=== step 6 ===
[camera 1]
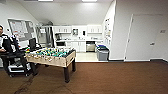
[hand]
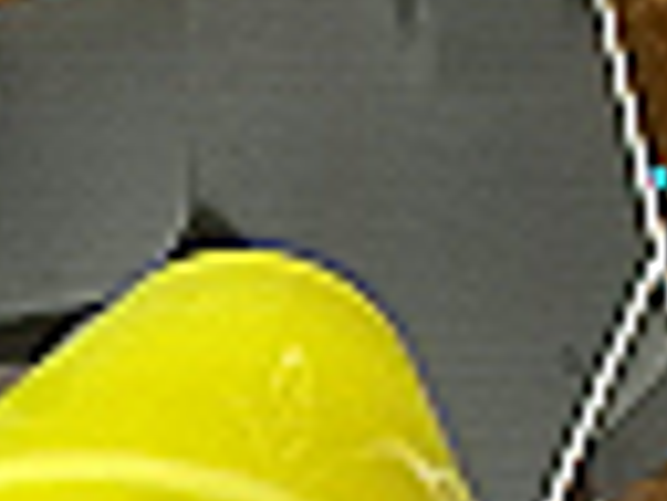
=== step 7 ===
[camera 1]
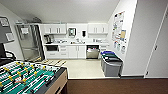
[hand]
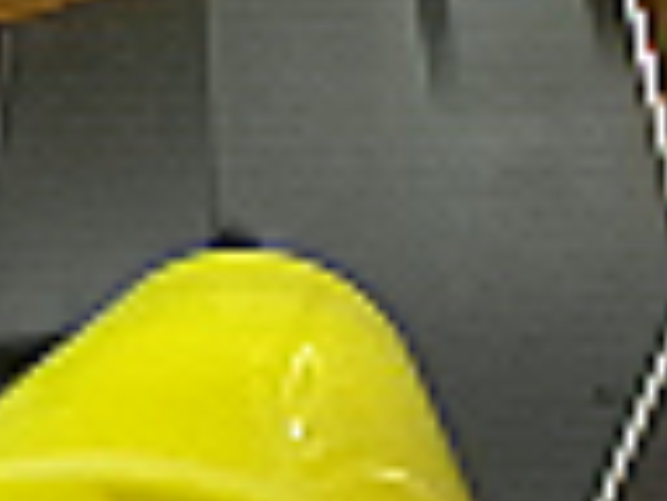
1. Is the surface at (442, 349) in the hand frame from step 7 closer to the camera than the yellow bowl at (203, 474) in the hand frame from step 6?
No
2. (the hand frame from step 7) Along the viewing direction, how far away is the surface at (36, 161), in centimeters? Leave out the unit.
61.1
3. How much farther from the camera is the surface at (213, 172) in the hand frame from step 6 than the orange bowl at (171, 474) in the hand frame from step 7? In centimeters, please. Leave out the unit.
42.1
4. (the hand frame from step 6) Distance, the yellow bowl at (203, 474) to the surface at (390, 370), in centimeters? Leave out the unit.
6.5
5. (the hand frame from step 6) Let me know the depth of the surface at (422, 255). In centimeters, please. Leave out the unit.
46.3
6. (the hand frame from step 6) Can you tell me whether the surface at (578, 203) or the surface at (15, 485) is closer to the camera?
surface at (15, 485)
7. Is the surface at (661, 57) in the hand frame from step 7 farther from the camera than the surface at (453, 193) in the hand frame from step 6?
Yes
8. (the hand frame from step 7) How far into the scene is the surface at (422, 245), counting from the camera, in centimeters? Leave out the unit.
46.7
